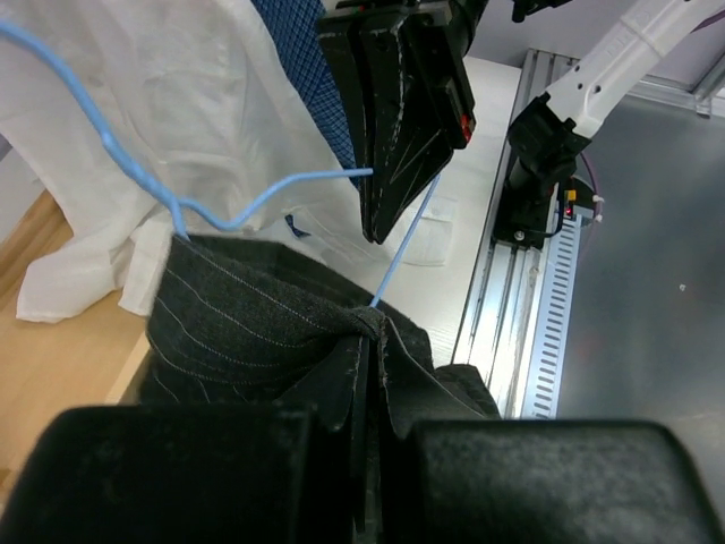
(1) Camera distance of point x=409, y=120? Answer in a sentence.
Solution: In camera coordinates, point x=409, y=120 has a depth of 25.5 centimetres.
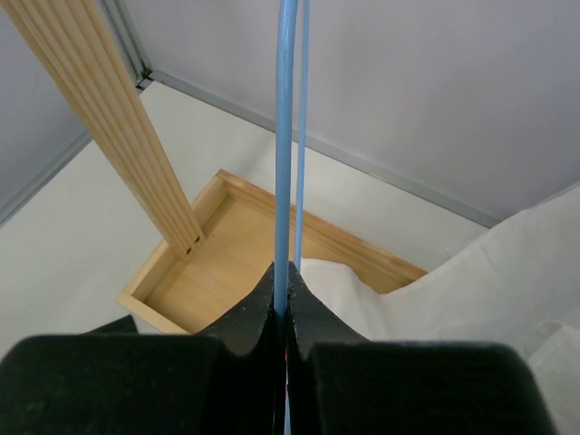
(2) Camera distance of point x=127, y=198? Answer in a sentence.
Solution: In camera coordinates, point x=127, y=198 has a depth of 57.6 centimetres.
